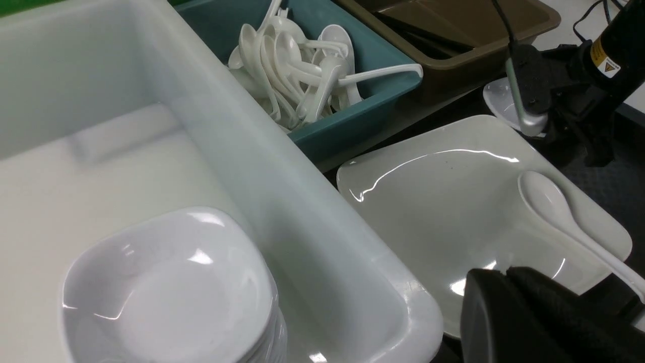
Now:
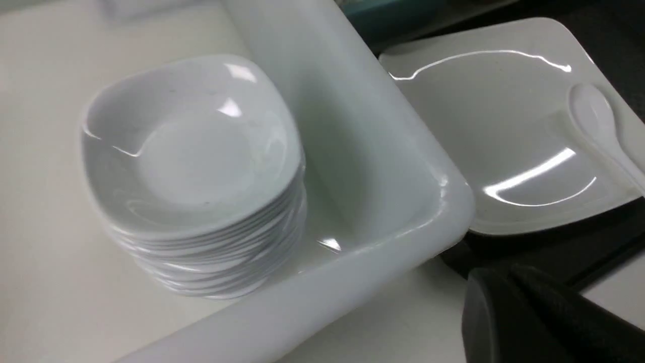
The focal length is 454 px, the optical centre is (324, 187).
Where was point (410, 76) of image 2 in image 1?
[371, 187]
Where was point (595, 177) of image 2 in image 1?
[565, 259]
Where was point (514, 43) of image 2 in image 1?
[459, 142]
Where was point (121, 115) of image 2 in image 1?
[98, 281]
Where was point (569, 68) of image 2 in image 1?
[515, 159]
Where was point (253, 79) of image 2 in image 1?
[220, 224]
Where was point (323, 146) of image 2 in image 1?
[297, 270]
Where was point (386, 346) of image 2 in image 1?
out of view
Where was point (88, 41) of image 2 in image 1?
[67, 199]
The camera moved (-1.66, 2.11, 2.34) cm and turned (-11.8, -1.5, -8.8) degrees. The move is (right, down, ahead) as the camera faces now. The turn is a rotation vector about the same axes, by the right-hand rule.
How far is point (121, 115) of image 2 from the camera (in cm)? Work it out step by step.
Match in image 1: (98, 281)
Lens distortion: small
Corrected for the turn = (98, 281) rotated by (11.8, 1.5, 8.8) degrees = (111, 152)
Parallax in y = 152 − 115 = 37 px
Pixels from centre = 152 − 187 = -35 px
Depth = (focal length × move down − pixels from centre × move ahead) ÷ parallax = (454 × 2.11 − (-35) × 2.34) ÷ 37 = (957.94 − (-81.9)) ÷ 37 = 1039.84 ÷ 37 = 28.1 cm
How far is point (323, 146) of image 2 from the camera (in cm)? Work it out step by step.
Match in image 1: (297, 270)
Lens distortion: small
Corrected for the turn = (297, 270) rotated by (11.8, 1.5, 8.8) degrees = (304, 172)
Parallax in y = 172 − 146 = 26 px
Pixels from centre = 172 − 187 = -15 px
Depth = (focal length × move down − pixels from centre × move ahead) ÷ parallax = (454 × 2.11 − (-15) × 2.34) ÷ 26 = (957.94 − (-35.1)) ÷ 26 = 993.04 ÷ 26 = 38.2 cm
